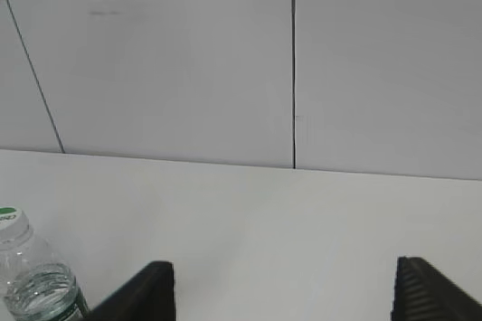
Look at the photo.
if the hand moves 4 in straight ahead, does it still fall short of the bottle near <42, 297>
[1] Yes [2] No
1
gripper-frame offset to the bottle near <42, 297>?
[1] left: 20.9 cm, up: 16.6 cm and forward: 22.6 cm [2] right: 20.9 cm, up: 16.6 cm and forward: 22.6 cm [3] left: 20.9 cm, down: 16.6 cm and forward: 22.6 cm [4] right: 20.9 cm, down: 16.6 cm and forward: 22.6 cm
3
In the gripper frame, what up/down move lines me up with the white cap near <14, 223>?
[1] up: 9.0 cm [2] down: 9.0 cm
2
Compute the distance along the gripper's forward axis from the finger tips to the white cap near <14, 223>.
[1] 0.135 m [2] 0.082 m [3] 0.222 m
3
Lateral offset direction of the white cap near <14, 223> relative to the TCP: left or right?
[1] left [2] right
1
